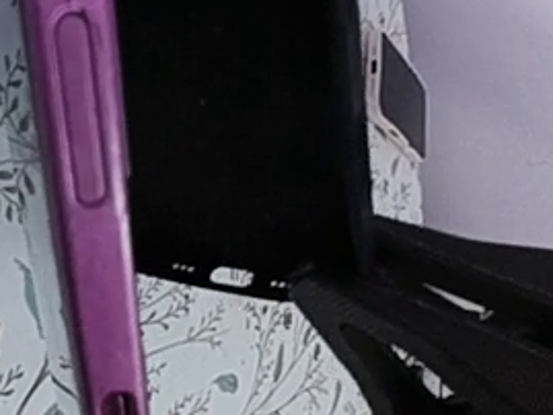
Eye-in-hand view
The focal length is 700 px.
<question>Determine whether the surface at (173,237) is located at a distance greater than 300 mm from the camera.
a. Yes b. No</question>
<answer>b</answer>
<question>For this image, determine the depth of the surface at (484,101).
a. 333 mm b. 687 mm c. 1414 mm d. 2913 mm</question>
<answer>b</answer>
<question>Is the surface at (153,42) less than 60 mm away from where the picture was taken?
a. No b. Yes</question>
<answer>a</answer>
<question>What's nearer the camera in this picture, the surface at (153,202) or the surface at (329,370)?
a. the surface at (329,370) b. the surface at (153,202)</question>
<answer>b</answer>
